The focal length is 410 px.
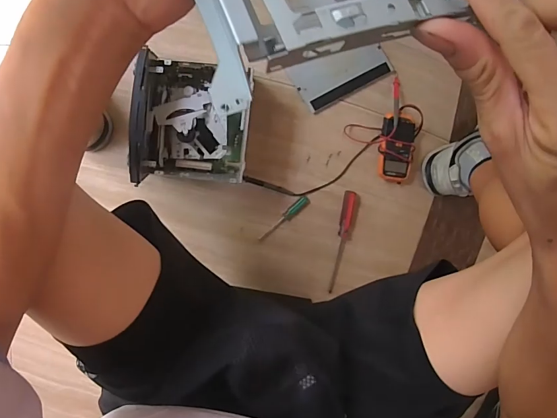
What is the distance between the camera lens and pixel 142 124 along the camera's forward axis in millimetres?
588

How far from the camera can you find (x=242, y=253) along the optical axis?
2.433 ft

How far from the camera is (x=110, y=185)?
26.16 inches

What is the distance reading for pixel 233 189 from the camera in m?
0.705

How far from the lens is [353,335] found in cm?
42.6

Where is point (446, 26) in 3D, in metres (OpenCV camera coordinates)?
(0.070, -0.072, 0.139)

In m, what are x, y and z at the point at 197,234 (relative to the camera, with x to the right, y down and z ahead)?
(-0.145, 0.046, 0.719)

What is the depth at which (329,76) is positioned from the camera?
669mm

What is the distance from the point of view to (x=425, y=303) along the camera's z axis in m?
0.390

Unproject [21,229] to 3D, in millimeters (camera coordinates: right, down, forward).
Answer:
(-134, 8, 183)

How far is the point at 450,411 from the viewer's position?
0.427 metres

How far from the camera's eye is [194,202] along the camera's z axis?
2.286 ft
